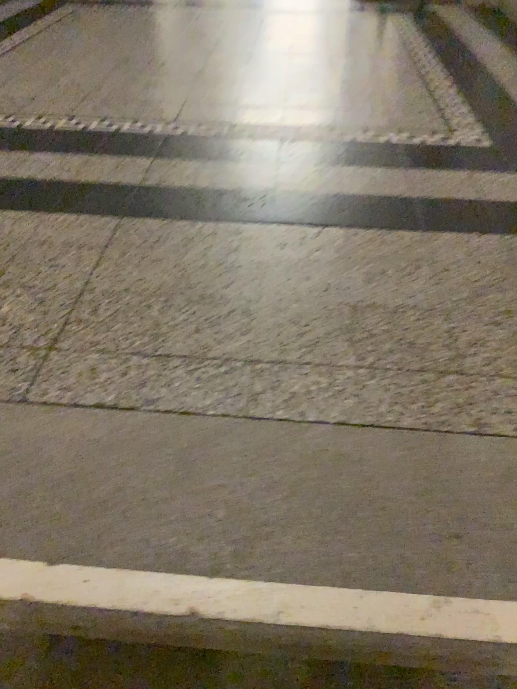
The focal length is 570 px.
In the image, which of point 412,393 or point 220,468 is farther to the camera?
point 412,393

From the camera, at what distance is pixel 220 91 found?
2.49 m

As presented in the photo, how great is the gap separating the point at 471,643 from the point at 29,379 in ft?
2.77

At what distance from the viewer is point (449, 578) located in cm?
78

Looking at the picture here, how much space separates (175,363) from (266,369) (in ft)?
0.58

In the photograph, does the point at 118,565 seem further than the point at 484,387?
No

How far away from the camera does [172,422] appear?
0.97m

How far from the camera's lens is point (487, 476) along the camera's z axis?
2.97ft

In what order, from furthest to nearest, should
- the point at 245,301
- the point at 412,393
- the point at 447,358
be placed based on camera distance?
1. the point at 245,301
2. the point at 447,358
3. the point at 412,393

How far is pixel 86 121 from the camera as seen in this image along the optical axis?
7.18 ft

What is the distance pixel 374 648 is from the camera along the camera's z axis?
731 millimetres

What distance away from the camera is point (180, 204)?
1.64m

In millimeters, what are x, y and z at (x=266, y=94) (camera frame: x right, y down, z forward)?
(40, -1049, 2467)

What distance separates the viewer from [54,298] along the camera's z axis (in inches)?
50.5

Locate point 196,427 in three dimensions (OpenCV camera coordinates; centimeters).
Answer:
(-10, 15, 97)

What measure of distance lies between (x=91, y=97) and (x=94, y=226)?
47.0 inches

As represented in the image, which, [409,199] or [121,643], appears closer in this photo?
[121,643]

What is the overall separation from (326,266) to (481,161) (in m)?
0.87

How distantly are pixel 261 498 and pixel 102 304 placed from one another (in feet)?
1.98

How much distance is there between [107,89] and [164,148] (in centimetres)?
78

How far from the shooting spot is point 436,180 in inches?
69.9

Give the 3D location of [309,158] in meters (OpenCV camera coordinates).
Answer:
(0.17, -0.59, 1.90)

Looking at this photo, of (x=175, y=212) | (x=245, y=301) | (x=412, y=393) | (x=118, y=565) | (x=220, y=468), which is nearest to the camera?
(x=118, y=565)
